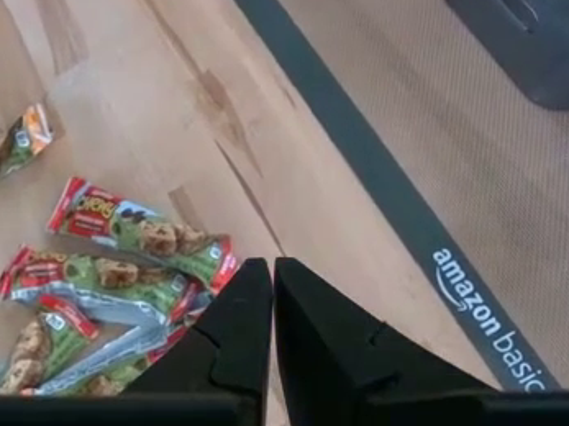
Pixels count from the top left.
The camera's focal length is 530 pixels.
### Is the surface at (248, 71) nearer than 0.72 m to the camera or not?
yes

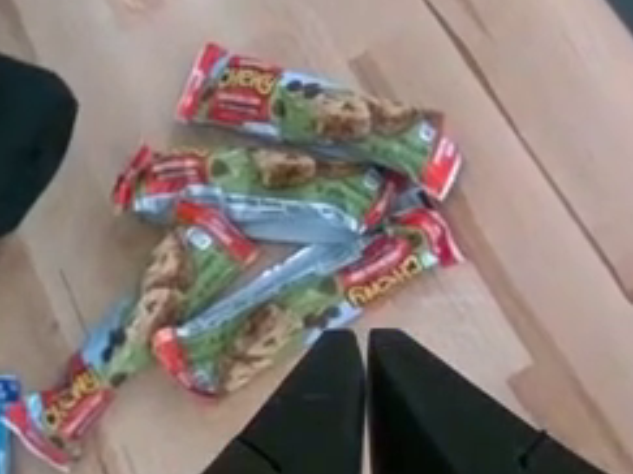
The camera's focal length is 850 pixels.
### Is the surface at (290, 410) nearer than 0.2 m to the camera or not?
yes

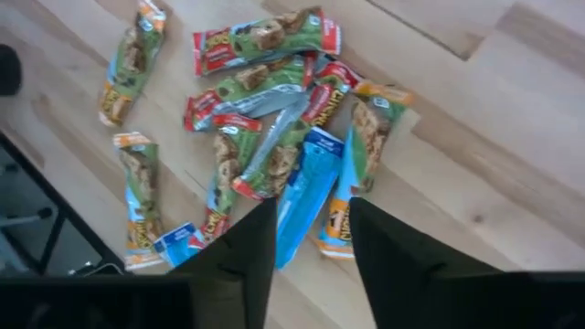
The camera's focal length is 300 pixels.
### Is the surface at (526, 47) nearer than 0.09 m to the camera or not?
no

